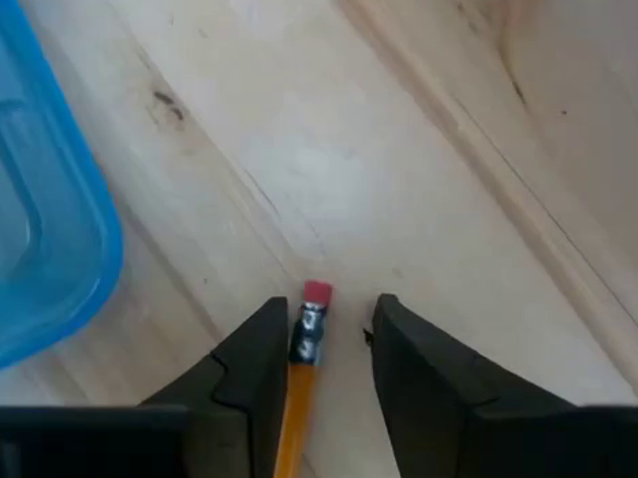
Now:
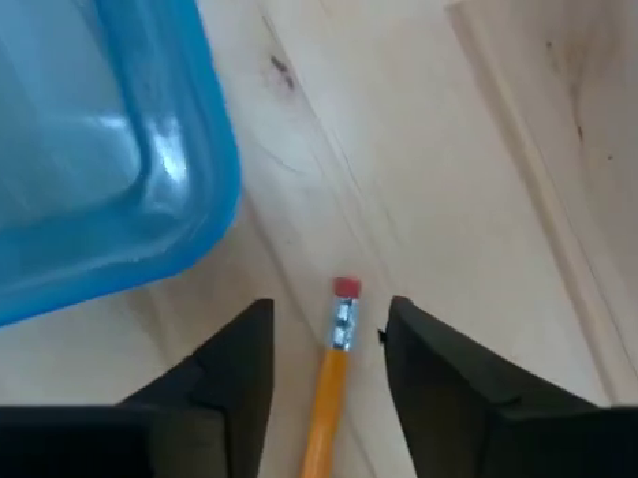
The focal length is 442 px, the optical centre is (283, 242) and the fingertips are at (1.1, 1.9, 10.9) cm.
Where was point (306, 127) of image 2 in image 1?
[204, 157]
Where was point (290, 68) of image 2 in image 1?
[176, 100]
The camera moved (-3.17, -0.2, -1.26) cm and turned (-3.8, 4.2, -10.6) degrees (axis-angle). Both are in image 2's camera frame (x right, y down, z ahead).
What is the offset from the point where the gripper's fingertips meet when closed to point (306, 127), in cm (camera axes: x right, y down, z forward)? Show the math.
Match in image 1: (204, 157)
Lens distortion: small
Corrected for the turn = (204, 157) rotated by (3.8, -4.2, 10.6) degrees = (189, 108)
Disparity in x = 189 - 306 = -117 px
Pixels from centre = 189 - 283 = -94 px
Depth = (focal length * move right - pixels from centre * move ahead) / disparity = (442 * (-3.17) - (-94) * (-1.26)) / (-117) = (-1401.14 - 118.44) / (-117) = -1519.58 / (-117) = 13.0 cm
Right of the camera = (x - centre x) * depth / focal length = (306 - 283) * 13.0 / 442 = 0.7 cm
Down from the camera = (y - centre y) * depth / focal length = (127 - 242) * 13.0 / 442 = -3.4 cm
Offset = (right, down, depth) - fingertips = (0.7, -3.4, 13.0) - (1.1, 1.9, 10.9) = (-0.4, -5.3, 2.1) cm
Is that point where the fingertips would close? no
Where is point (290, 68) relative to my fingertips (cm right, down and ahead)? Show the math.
Match in image 1: (176, 100)
Lens distortion: small
Corrected for the turn = (176, 100) rotated by (3.8, -4.2, 10.6) degrees = (170, 43)
Disparity in x = 170 - 290 = -120 px
Pixels from centre = 170 - 283 = -113 px
Depth = (focal length * move right - pixels from centre * move ahead) / disparity = (442 * (-3.17) - (-113) * (-1.26)) / (-120) = (-1401.14 - 142.38) / (-120) = -1543.52 / (-120) = 12.9 cm
Right of the camera = (x - centre x) * depth / focal length = (290 - 283) * 12.9 / 442 = 0.2 cm
Down from the camera = (y - centre y) * depth / focal length = (68 - 242) * 12.9 / 442 = -5.1 cm
Offset = (right, down, depth) - fingertips = (0.2, -5.1, 12.9) - (1.1, 1.9, 10.9) = (-0.9, -7.0, 2.0) cm
Is that point where the fingertips would close? no
